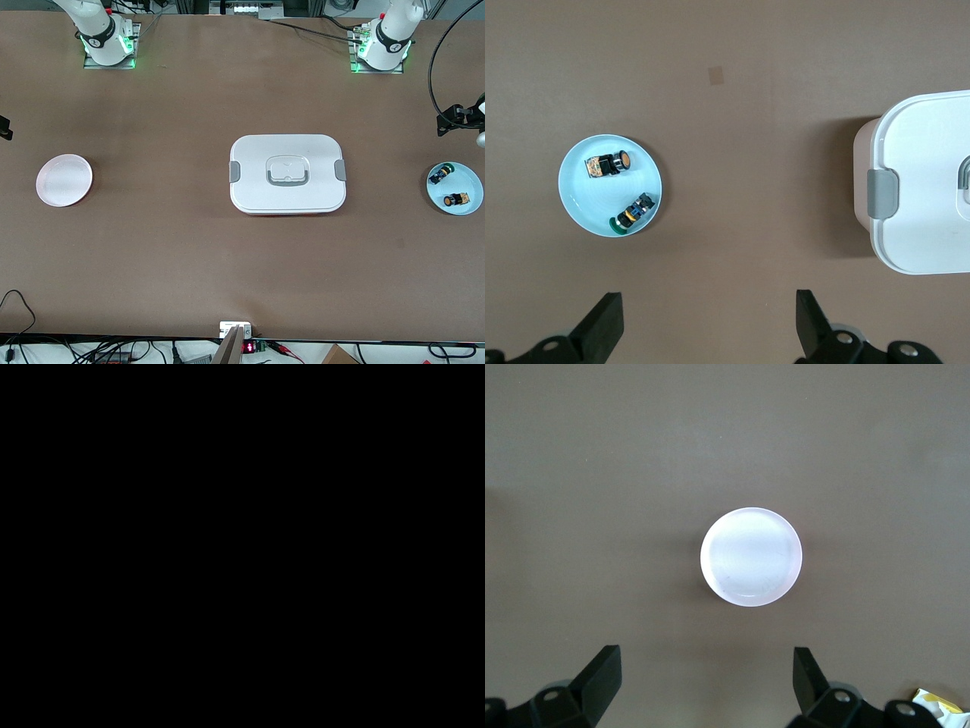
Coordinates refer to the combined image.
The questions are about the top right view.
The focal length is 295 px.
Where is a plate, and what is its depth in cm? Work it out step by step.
Location: (580, 193)
Endpoints: (557, 185), (661, 185)
Size in the image = 661 - 557 = 104 px
True size ≈ 18.8 cm
Depth = focal length × true size / size in the image = 295 × 18.8 / 104 = 53.3 cm
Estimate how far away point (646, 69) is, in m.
0.502
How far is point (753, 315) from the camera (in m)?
0.575
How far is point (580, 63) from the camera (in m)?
0.504
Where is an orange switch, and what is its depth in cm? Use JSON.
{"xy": [608, 164], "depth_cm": 49.8}
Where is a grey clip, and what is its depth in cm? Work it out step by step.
Location: (884, 193)
Endpoints: (883, 168), (883, 220)
Size in the image = 220 - 168 = 52 px
True size ≈ 6.7 cm
Depth = focal length × true size / size in the image = 295 × 6.7 / 52 = 38.0 cm
